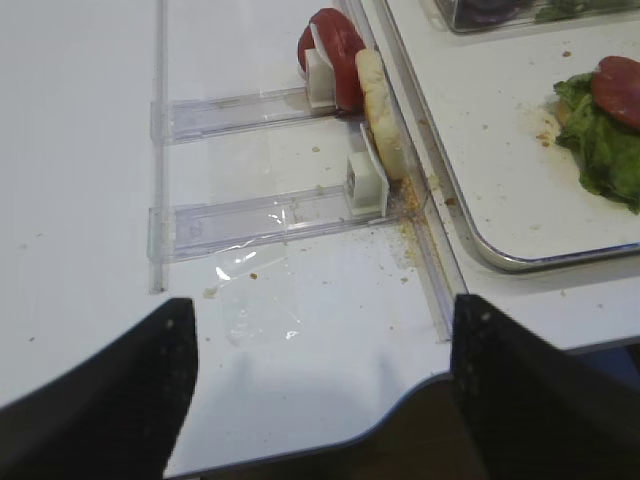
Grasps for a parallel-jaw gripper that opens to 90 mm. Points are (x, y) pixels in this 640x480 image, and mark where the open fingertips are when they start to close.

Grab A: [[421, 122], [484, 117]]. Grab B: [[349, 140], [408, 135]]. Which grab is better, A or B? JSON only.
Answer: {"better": "B", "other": "misses"}

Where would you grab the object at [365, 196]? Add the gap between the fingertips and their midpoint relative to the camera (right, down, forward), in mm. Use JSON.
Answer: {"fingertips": [[340, 119], [407, 122]], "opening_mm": 42, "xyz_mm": [33, -60, 306]}

